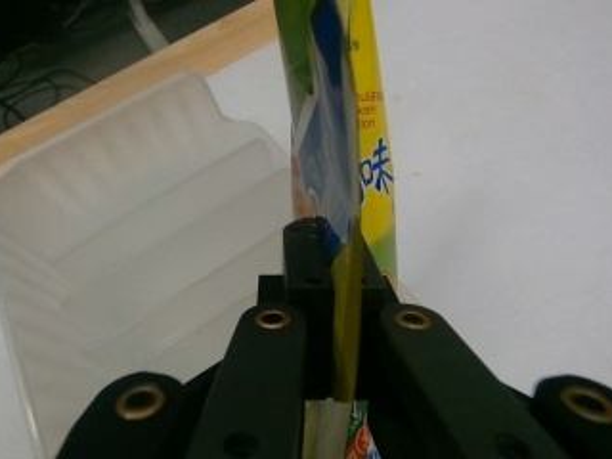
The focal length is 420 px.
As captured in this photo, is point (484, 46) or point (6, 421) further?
point (484, 46)

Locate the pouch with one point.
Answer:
[341,173]

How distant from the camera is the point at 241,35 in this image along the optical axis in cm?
39.9

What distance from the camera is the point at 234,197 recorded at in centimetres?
27.1

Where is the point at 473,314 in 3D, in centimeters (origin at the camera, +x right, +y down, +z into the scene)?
(8.9, 4.6, 22.9)

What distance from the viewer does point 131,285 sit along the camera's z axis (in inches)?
9.45

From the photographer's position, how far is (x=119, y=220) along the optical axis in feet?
0.795

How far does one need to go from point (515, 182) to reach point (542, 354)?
10.6 centimetres

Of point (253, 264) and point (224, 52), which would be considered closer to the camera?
point (253, 264)

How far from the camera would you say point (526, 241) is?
0.811 ft

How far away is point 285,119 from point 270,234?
0.099m

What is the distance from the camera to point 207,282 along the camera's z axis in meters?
0.244

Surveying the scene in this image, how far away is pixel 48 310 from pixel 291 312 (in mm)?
156

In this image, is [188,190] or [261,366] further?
[188,190]

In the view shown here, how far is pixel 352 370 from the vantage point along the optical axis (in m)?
0.079

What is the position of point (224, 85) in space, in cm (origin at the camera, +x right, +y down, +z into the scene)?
(-6.7, -11.9, 33.7)

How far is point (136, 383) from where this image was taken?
0.194ft

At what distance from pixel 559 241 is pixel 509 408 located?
225 mm
